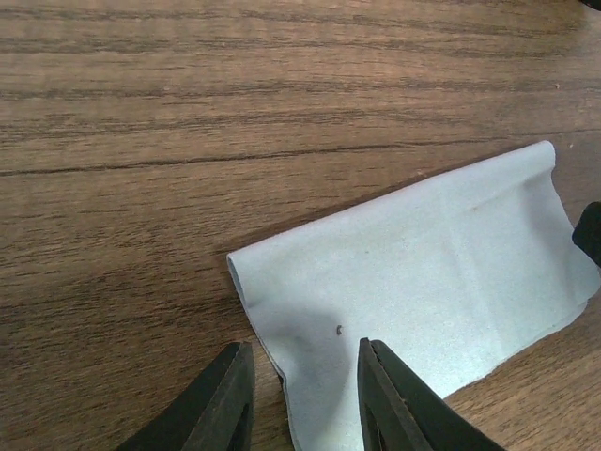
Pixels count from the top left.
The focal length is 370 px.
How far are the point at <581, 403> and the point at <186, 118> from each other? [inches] The distance is about 7 inches.
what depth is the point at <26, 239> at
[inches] Roughly 3 inches.
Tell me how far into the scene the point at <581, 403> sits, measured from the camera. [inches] It's roughly 5 inches from the lens.
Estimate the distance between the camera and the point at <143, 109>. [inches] About 4 inches from the camera.
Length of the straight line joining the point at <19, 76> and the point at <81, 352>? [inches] Looks like 3 inches.
